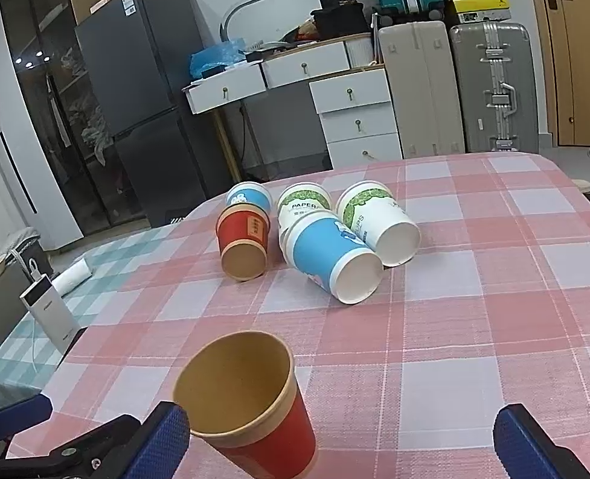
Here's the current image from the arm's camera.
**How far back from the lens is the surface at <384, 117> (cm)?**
The camera depth at the surface at <384, 117> is 183cm.

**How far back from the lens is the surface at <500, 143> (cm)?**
The camera depth at the surface at <500, 143> is 162cm.

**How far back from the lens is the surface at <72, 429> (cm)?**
The camera depth at the surface at <72, 429> is 32cm.

